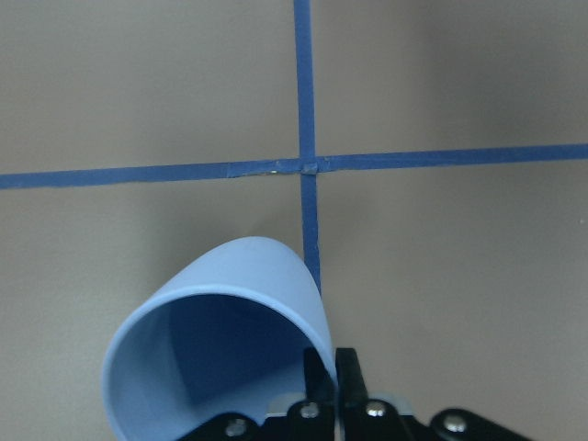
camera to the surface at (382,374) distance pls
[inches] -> About 10.7 in.
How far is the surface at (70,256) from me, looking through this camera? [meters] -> About 0.263 m.
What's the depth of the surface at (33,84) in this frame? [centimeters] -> About 26.0 cm.
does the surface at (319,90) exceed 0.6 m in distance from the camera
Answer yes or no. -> No.
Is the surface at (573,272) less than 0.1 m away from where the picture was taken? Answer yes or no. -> No.
